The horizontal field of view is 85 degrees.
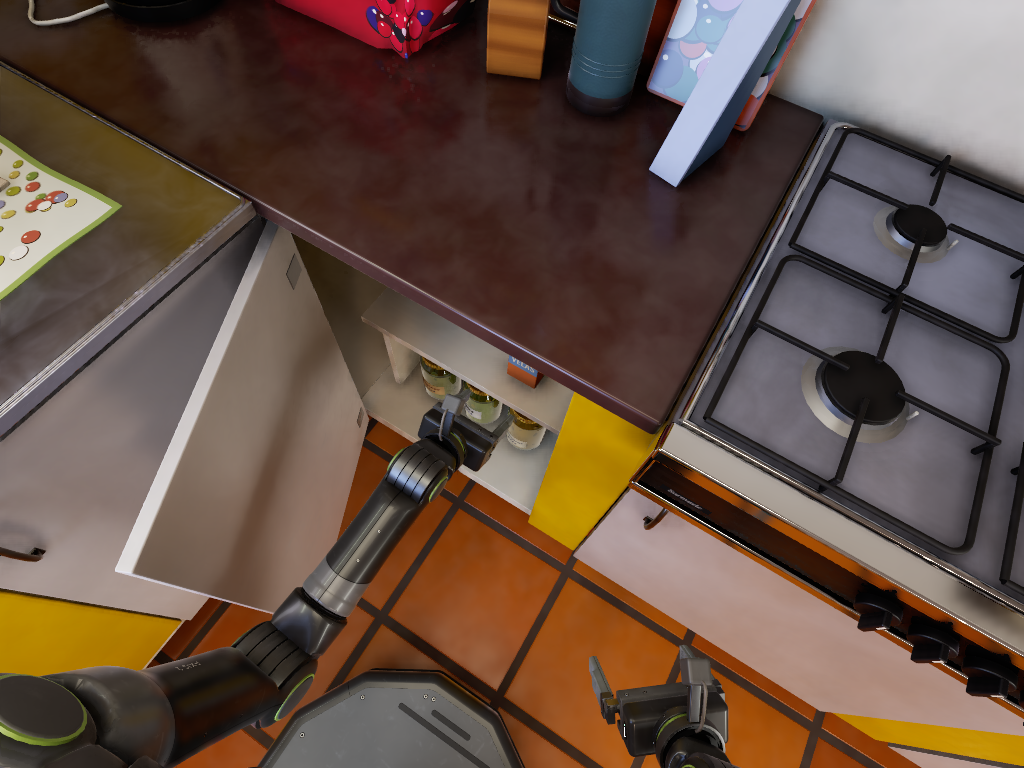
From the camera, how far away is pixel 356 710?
39.59 inches

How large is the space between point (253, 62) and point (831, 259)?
826 mm

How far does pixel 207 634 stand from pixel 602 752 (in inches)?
36.56

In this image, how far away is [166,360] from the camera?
2.378ft

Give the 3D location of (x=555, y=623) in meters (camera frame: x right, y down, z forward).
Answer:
(0.104, 0.573, 1.332)

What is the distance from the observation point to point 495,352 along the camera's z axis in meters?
1.051

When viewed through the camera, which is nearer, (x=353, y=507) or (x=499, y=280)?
(x=499, y=280)

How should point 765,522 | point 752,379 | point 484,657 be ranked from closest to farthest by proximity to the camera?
point 765,522 < point 752,379 < point 484,657

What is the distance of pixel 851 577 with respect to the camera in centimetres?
55.4

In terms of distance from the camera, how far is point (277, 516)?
866 mm

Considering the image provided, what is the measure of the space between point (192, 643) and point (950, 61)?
171.6cm

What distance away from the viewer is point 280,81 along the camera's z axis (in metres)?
0.778

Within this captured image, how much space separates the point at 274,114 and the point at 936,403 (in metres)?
0.876

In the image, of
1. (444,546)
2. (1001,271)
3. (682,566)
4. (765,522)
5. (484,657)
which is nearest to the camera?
(765,522)

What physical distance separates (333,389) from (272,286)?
1.115 feet

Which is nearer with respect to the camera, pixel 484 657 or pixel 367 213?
pixel 367 213

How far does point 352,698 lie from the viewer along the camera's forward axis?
1.014 m

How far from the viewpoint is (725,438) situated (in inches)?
22.20

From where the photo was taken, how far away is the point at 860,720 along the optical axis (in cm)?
108.0

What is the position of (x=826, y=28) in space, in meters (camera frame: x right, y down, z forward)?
(0.416, -0.470, 0.736)

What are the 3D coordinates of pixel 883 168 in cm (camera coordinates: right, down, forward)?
(50.9, -29.5, 76.2)

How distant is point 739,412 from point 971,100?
0.544 metres

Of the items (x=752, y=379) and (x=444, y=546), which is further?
(x=444, y=546)
